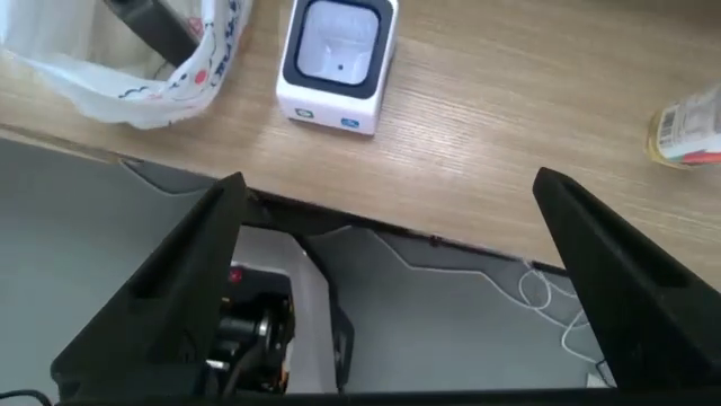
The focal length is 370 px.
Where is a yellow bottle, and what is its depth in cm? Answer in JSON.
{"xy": [687, 129], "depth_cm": 31.9}
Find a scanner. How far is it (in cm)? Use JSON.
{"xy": [336, 62], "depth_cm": 32.3}
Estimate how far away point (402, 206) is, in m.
0.368
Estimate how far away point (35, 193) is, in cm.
112.0
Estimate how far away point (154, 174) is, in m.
1.116
